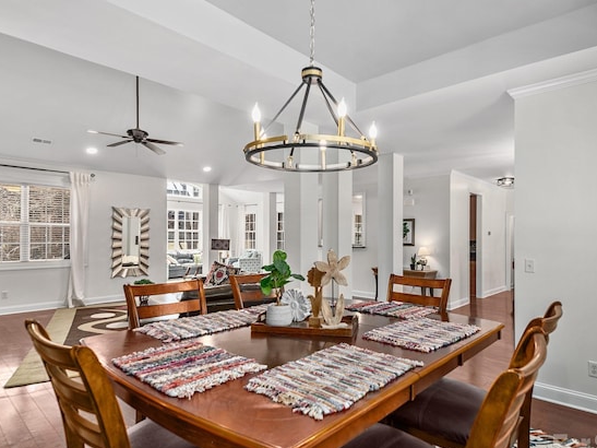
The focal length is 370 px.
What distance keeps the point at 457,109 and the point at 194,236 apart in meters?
9.48

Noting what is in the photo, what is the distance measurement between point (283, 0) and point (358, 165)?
114 centimetres

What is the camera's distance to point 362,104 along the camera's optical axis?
138 inches

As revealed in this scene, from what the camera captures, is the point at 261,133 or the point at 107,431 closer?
the point at 107,431

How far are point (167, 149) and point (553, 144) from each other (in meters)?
5.82

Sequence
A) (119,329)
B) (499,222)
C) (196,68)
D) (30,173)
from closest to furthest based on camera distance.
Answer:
1. (196,68)
2. (119,329)
3. (30,173)
4. (499,222)

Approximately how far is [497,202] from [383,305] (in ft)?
23.1

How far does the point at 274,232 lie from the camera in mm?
10371

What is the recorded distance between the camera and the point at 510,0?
89.6 inches

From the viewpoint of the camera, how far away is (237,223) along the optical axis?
12646mm

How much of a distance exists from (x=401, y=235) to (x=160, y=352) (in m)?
4.33

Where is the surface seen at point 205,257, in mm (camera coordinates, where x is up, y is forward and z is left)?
(-772, 8649, 2113)

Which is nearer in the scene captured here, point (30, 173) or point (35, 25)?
point (35, 25)

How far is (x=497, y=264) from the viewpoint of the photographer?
7918 mm

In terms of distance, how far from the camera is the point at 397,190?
17.4ft

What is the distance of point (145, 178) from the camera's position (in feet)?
25.1

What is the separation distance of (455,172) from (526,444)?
18.3 ft

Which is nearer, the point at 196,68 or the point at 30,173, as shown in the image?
the point at 196,68

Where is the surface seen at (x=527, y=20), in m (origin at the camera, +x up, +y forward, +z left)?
(1.36, 2.47, -1.54)

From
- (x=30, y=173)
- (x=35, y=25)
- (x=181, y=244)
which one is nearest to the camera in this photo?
(x=35, y=25)

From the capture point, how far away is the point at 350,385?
108 centimetres

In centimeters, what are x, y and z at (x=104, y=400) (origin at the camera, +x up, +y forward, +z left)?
(-45, 96, 49)

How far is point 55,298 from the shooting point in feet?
21.5
